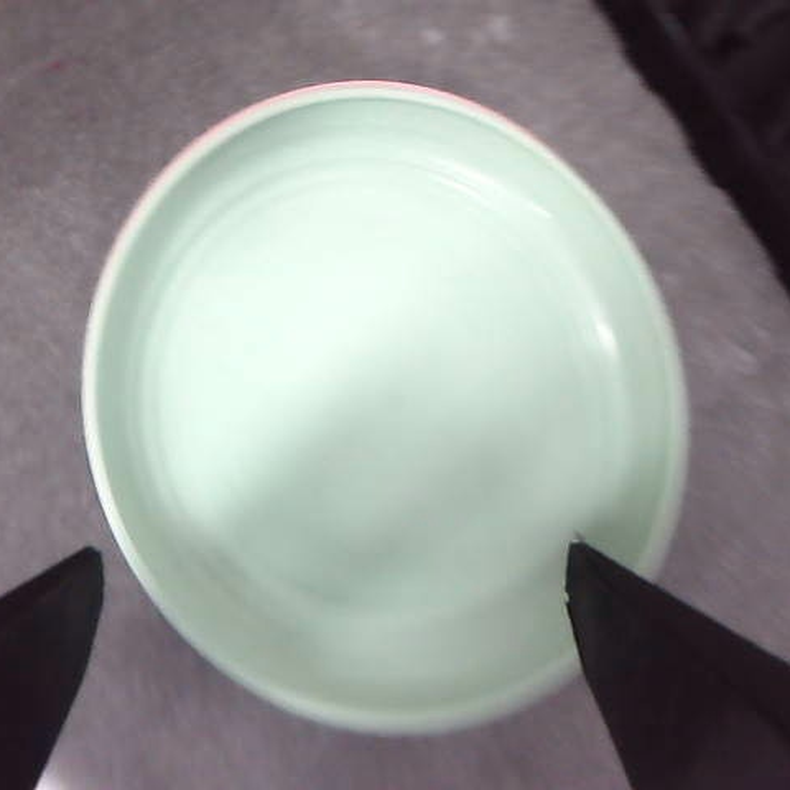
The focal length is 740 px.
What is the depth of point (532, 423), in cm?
27.5
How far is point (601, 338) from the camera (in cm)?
28.0
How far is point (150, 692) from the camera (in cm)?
23.9
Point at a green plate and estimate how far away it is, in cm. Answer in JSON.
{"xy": [387, 404], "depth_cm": 26.2}
